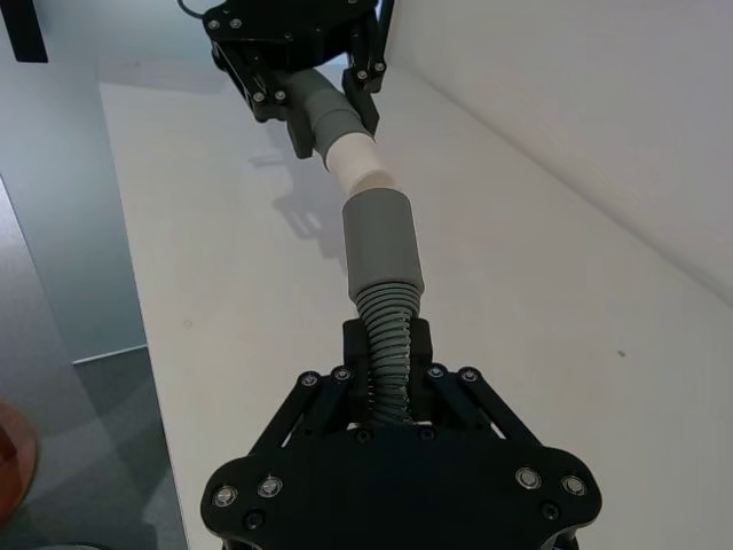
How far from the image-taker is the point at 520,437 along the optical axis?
12.6 cm

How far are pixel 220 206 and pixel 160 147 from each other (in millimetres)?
112

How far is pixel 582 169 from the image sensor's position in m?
0.504

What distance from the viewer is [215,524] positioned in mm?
95

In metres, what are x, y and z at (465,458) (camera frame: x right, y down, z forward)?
(0.023, 0.045, 0.109)

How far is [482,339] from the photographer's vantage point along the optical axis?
0.325m

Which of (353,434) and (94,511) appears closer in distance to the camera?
(353,434)

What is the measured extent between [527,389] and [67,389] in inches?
36.25

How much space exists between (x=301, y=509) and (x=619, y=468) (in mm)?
233

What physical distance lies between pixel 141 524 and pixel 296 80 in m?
0.783

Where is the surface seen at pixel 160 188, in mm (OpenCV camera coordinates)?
(-178, -74, 384)

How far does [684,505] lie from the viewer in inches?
9.61

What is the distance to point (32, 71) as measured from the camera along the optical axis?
1.888 feet

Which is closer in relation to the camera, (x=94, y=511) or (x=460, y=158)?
(x=460, y=158)

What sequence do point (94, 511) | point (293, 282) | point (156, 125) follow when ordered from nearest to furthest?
1. point (293, 282)
2. point (156, 125)
3. point (94, 511)

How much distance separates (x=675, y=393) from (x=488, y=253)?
17.2cm

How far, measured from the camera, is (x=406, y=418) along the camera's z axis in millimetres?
150

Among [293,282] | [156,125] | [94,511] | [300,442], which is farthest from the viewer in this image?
[94,511]

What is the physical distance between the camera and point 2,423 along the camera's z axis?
789 millimetres

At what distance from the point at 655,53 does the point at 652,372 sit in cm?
28.8

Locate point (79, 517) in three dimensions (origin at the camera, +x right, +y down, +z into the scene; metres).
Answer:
(-0.468, 0.392, 0.720)

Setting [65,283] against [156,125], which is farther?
[65,283]

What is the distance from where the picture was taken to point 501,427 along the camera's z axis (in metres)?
0.129
